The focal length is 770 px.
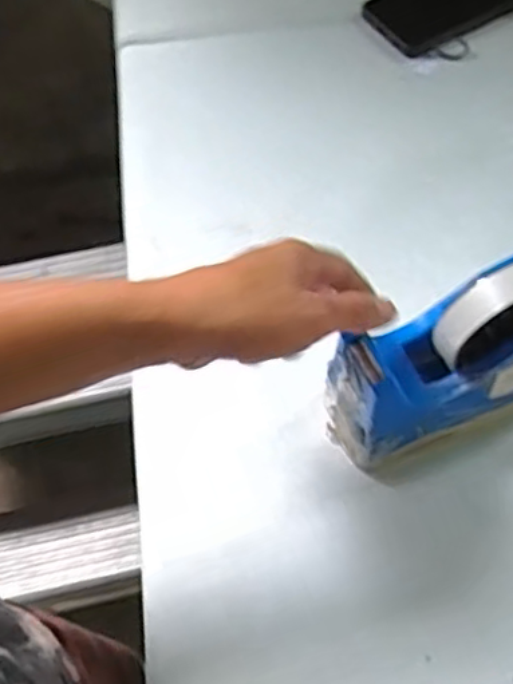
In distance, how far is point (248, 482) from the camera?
1.546ft

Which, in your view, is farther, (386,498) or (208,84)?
(208,84)

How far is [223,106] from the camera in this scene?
62.9cm

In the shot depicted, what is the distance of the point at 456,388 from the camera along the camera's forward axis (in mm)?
431

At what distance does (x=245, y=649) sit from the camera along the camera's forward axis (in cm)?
41.8

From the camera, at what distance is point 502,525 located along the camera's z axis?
0.444 meters

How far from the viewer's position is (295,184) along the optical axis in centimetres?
59.7

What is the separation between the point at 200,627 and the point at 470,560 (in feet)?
0.503

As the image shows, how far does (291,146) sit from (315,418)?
0.240 metres

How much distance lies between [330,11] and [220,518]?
0.462m

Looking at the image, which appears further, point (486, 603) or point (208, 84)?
point (208, 84)

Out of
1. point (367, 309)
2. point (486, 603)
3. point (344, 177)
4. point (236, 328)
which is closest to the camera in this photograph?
point (236, 328)

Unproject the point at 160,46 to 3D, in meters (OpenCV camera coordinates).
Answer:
(-0.086, -0.265, 0.672)

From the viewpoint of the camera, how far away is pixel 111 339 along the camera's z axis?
333 mm

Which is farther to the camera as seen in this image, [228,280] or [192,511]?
[192,511]

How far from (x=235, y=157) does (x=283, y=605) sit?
13.57 inches

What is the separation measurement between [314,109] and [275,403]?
0.867 feet

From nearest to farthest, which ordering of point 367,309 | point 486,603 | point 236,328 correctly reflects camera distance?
point 236,328, point 367,309, point 486,603

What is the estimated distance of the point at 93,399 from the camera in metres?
0.969

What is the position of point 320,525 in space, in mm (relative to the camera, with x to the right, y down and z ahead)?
(38, 107, 457)

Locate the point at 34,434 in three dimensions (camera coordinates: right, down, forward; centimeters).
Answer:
(-29.1, 12.0, 101.9)

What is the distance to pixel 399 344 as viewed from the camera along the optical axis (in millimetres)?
454
